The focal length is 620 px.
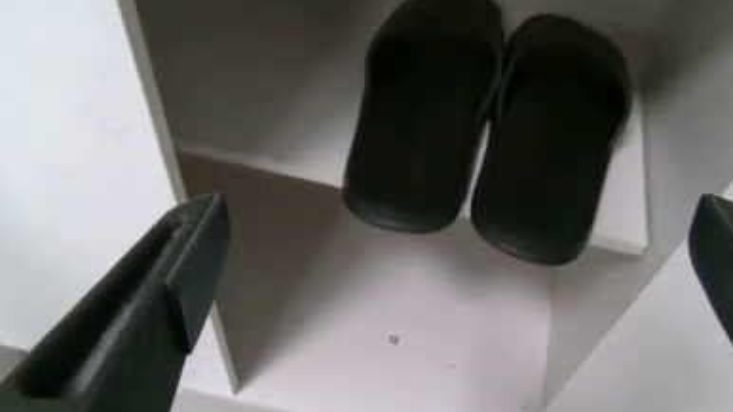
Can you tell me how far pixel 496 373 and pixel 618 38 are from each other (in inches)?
9.47

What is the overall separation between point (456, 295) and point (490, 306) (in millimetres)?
28

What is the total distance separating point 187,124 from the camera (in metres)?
0.38

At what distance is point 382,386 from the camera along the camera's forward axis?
0.45 meters

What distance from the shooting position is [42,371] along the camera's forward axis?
7.9 cm

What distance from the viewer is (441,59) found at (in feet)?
1.09

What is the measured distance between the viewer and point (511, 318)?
457 millimetres

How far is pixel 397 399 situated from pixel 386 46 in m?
0.25

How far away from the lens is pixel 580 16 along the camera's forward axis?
36.7cm

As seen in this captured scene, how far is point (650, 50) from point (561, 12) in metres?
0.06

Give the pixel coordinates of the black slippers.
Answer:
(545,152)

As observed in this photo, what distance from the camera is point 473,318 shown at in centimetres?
46.2

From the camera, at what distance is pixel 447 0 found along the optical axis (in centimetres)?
35.2

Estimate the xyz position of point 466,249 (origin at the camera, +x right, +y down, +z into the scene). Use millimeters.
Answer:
(80, 35, 487)

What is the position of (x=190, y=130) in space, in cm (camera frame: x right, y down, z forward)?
(-10.0, -4.3, 37.2)
